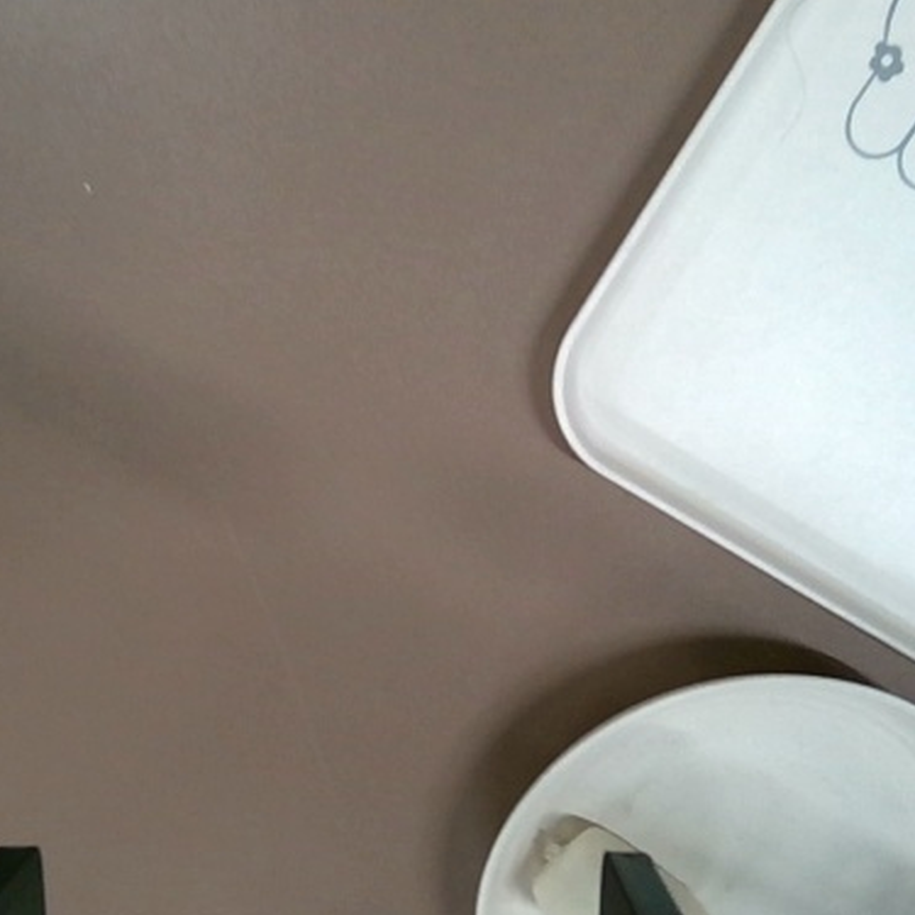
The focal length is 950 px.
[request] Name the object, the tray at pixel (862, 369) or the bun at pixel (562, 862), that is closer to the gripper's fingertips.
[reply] the bun
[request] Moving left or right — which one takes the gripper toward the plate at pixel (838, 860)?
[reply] right
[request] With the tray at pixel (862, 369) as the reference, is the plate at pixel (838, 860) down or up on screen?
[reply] down
